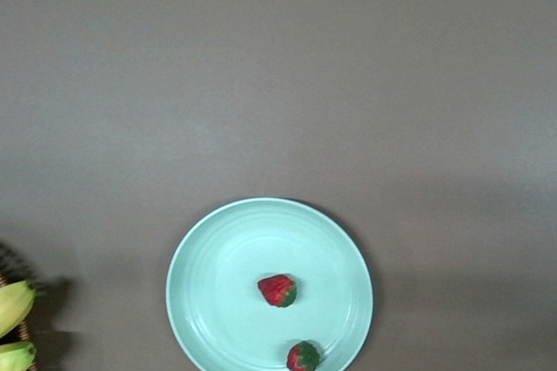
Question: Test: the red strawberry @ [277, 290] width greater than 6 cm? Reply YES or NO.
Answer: NO

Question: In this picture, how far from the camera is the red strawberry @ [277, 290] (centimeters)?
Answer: 40.8 cm

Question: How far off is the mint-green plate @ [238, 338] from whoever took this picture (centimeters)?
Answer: 44.8 cm

